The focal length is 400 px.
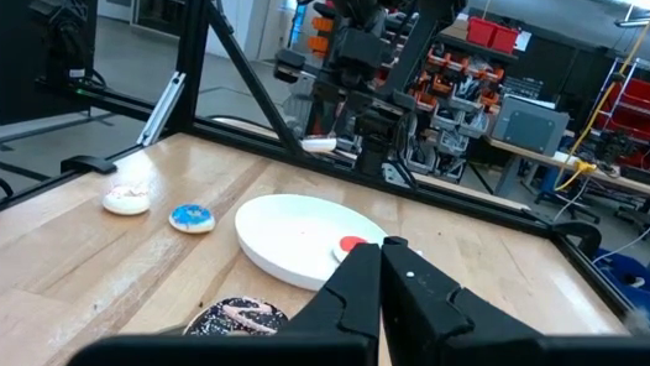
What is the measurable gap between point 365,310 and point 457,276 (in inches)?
18.78

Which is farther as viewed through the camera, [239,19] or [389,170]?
[239,19]

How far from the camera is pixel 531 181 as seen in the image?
3.463 metres

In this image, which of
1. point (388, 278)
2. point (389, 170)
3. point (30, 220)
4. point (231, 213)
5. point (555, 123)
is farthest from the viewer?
point (555, 123)

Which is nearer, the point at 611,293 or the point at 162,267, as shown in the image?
the point at 162,267

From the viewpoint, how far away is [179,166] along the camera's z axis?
595 mm

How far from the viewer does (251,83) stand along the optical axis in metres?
0.698

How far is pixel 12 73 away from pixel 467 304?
2.876 metres

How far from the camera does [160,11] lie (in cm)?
450.8

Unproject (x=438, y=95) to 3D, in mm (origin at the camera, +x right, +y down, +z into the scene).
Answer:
(616, -473, 2150)

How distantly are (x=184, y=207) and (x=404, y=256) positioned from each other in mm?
419

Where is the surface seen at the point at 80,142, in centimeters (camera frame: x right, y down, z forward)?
(-150.8, -24.8, 251.3)

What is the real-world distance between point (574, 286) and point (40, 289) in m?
0.631

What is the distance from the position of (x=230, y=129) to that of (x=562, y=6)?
4.423 m

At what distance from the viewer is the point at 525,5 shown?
13.094 ft

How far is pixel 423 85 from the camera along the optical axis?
7.083 feet

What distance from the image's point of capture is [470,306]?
0.218ft

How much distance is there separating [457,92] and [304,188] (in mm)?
1726

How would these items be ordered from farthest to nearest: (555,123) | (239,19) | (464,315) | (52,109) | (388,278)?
(239,19) > (52,109) > (555,123) > (388,278) > (464,315)

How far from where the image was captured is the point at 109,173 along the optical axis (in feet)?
1.698

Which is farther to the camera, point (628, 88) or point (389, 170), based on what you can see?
point (628, 88)

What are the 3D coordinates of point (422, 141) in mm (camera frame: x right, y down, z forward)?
(560, -238, 2280)

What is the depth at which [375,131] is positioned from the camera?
2.332 feet
